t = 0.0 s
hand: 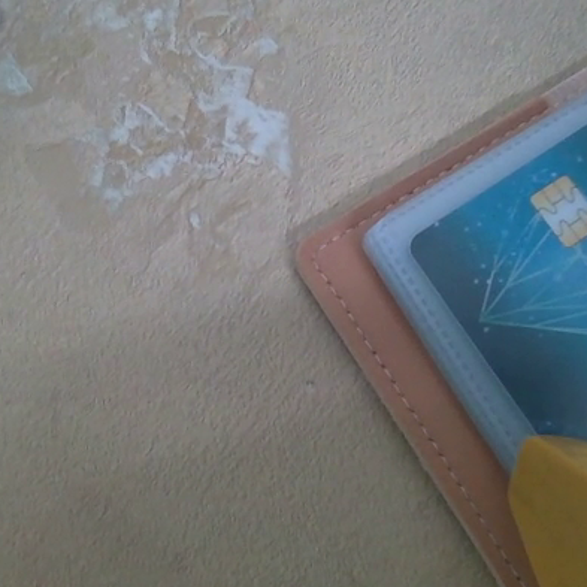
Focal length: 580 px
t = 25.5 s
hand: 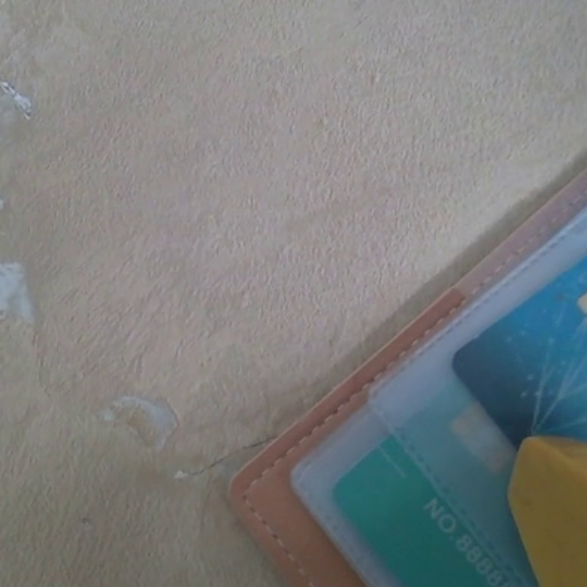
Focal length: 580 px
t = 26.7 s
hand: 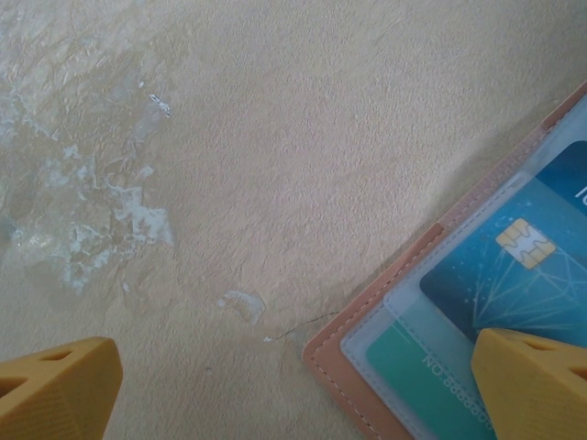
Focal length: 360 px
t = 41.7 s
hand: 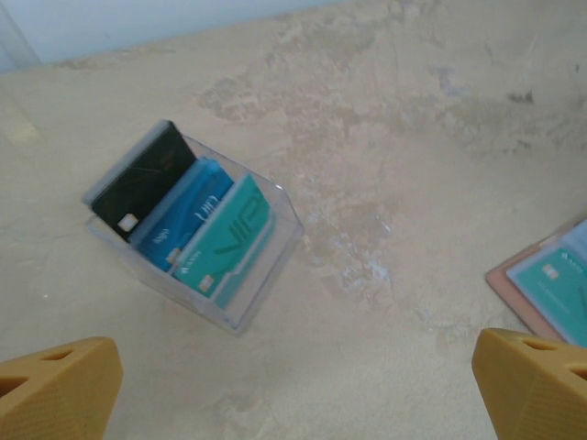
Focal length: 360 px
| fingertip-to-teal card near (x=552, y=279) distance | 27.2 centimeters |
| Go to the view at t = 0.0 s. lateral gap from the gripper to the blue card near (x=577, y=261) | 6.3 centimeters right |
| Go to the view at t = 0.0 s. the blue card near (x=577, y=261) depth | 10.0 centimeters |
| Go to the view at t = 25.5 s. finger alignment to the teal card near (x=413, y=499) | 3.4 centimeters right / 0.9 centimeters down |
